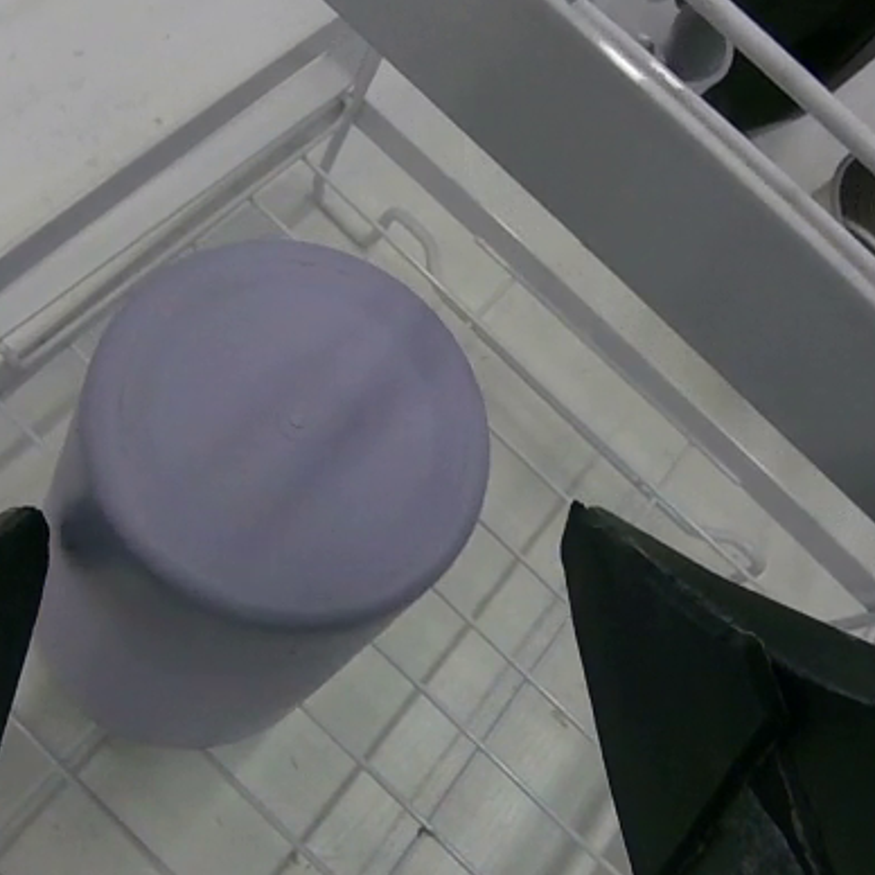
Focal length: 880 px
Query: Say the depth of the dish rack at <425, 812>. Give it in m. Tell me briefly.
Result: Around 0.279 m.
Query: How much do the fingers need to go left or right to get in line with the dish rack at <425, 812>, in m? Tell me briefly.
Result: 0.034 m right, roughly.
